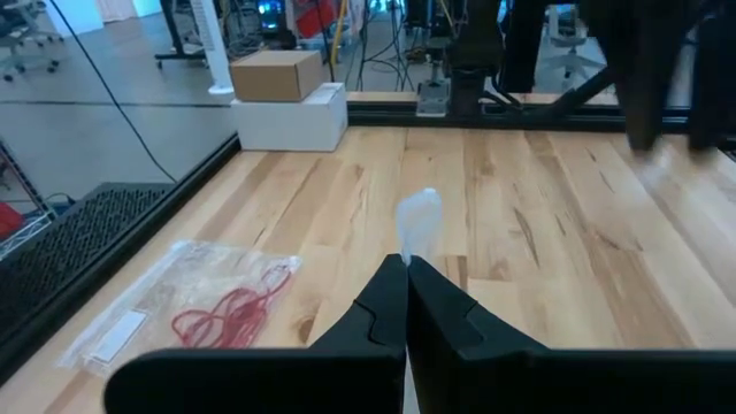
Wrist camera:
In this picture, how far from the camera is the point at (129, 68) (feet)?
13.1
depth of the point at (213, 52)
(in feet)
9.9
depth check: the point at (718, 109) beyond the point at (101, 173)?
No.
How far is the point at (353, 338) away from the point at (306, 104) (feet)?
1.7
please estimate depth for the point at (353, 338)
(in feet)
0.2
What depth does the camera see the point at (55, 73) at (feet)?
13.4
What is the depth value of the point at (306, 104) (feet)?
1.8
